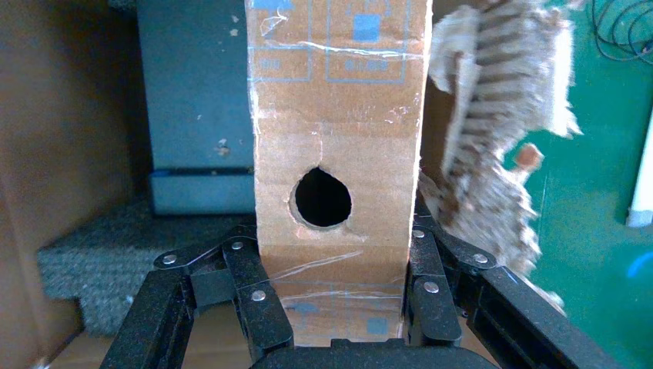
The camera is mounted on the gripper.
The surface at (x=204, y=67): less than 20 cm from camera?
No.
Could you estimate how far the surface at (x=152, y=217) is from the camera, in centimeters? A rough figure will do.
Roughly 31 cm from the viewpoint.
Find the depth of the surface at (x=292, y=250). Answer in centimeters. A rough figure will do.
About 11 cm.
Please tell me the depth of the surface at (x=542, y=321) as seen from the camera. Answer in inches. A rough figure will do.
It's about 3 in away.
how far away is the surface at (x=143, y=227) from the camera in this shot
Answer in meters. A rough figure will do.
It's about 0.29 m away.
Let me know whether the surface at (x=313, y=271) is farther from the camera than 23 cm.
No.
